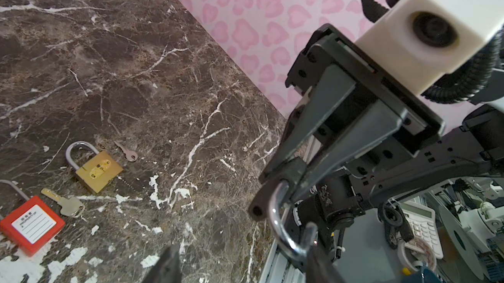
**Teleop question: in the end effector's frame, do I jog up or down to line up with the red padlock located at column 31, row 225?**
To aim directly at the red padlock located at column 31, row 225, the end effector must shift, in its own frame, down.

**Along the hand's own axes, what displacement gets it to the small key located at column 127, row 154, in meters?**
In the gripper's own frame, the offset from the fingertips to the small key located at column 127, row 154 is 0.174 m to the left, 0.149 m down and 0.276 m forward.

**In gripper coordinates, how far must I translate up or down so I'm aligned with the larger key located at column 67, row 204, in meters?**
The gripper's vertical error to the larger key located at column 67, row 204, expressed in its own frame, is 0.153 m down.

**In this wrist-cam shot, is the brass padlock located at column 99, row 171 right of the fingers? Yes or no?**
No.

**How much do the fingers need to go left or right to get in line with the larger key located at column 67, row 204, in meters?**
Roughly 0.213 m to the left for the larger key located at column 67, row 204.

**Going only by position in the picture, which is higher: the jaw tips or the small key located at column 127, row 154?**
In the picture, the small key located at column 127, row 154 appears higher than the jaw tips.

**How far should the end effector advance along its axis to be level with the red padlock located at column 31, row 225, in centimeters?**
Approximately 13.8 cm.

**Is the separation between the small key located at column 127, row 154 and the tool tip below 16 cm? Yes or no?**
No.

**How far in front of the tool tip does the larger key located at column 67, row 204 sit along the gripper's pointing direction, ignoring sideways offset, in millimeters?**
181 mm forward.

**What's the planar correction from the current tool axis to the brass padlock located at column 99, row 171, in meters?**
To center the brass padlock located at column 99, row 171 on the tool axis, the gripper moves 0.189 m to the left and 0.137 m down.

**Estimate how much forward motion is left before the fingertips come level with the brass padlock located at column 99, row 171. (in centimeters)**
22.3 cm.

